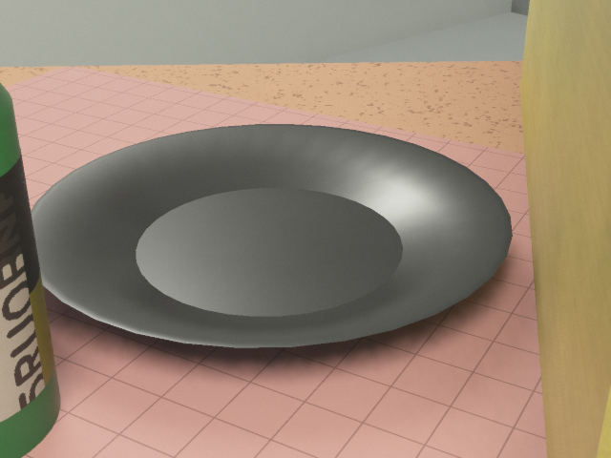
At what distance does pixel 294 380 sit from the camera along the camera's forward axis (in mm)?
275

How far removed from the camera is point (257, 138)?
409 mm

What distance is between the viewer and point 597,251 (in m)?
0.189

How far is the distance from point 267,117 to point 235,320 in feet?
0.686

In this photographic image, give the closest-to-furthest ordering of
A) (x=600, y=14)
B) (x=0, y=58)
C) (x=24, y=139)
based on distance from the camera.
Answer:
1. (x=600, y=14)
2. (x=24, y=139)
3. (x=0, y=58)

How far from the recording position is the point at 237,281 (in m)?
0.319

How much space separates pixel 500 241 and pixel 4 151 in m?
0.175

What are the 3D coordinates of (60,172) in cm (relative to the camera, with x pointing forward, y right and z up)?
(41.5, -11.4, 2.7)

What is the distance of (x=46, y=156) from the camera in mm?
432

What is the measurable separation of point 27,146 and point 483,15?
4074 mm

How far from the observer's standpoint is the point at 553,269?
26.9 cm

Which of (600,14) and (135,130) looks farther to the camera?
(135,130)

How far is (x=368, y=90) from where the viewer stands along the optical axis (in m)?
0.520

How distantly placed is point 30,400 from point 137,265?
95mm

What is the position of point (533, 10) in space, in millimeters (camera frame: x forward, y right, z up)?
(463, 119, 114)

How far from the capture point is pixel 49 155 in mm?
433

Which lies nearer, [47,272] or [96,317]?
[96,317]
